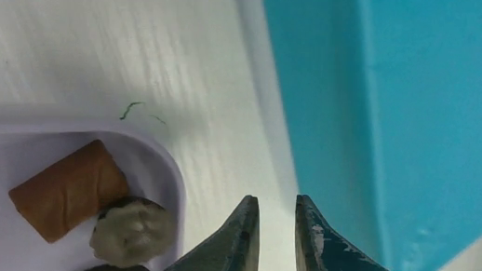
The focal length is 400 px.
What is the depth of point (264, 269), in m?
0.221
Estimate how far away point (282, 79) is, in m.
0.179
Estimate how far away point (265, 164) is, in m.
0.196
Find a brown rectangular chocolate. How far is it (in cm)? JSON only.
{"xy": [57, 199], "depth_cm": 13.4}
